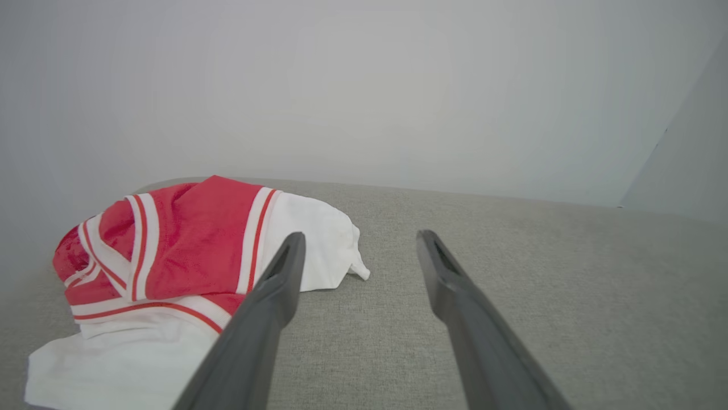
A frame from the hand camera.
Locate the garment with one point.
(x=188, y=255)

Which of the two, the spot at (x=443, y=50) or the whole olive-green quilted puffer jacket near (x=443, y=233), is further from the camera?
whole olive-green quilted puffer jacket not visible

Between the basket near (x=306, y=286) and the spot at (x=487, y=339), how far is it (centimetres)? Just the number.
not in the image

